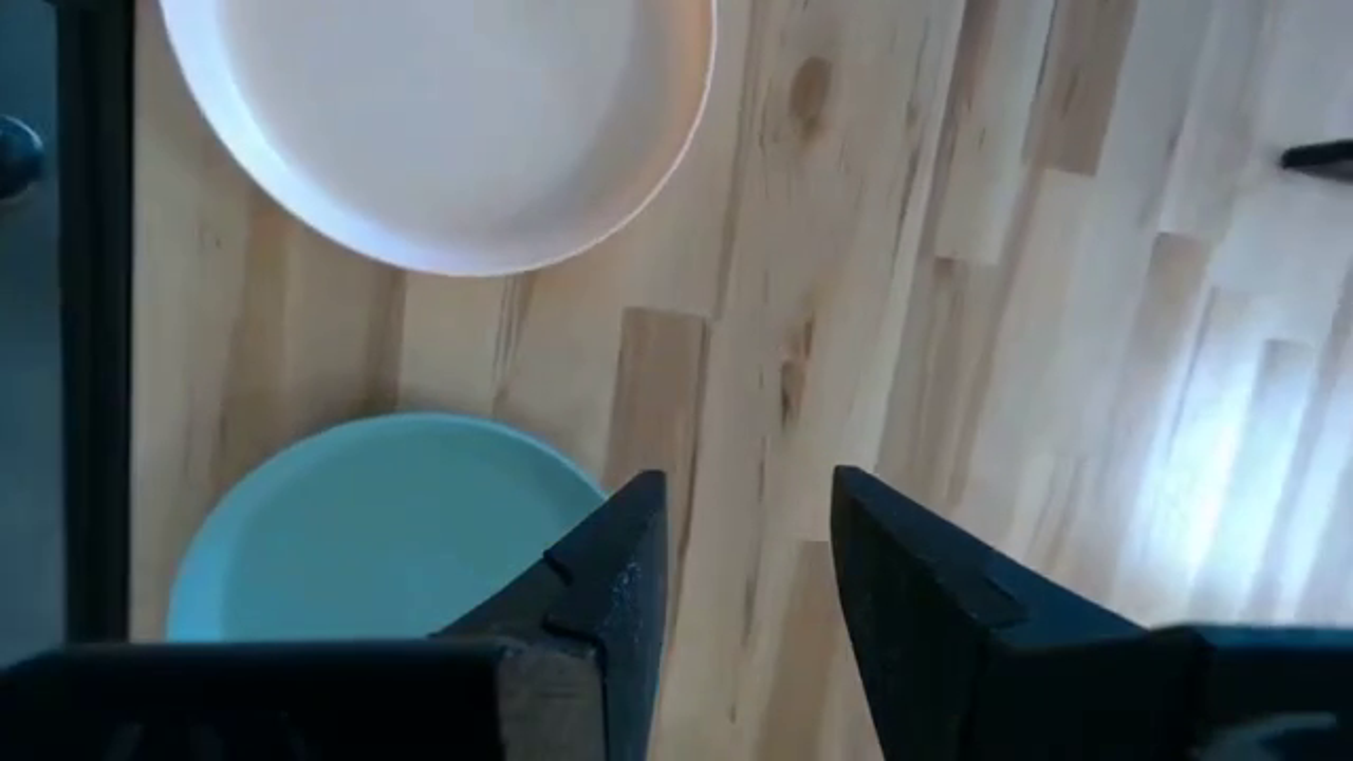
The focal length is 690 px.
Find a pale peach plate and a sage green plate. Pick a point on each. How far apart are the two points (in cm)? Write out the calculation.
Pale peach plate: pixel (434, 127), depth ≈ 26.1 cm
Sage green plate: pixel (362, 537), depth ≈ 28.5 cm
Difference across the image ≈ 16.7 cm
Depth difference = 28.5 - 26.1 = 2.4 cm
Distance = √(difference across the image² + depth difference²) = √(16.7² + 2.4²) = 16.9 cm
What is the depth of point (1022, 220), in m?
0.329
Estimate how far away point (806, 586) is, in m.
0.342
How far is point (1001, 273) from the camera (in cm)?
33.2
